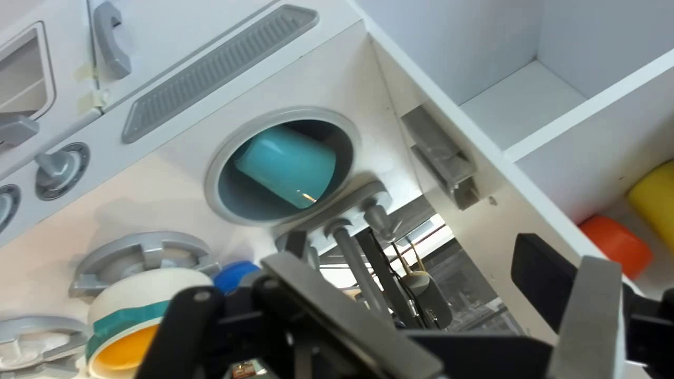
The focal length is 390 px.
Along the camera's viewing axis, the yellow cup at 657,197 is 33.5 cm out.
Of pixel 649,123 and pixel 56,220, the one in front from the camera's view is pixel 649,123.
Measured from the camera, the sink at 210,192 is 35.6 cm away.
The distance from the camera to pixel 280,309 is 10.0 cm.
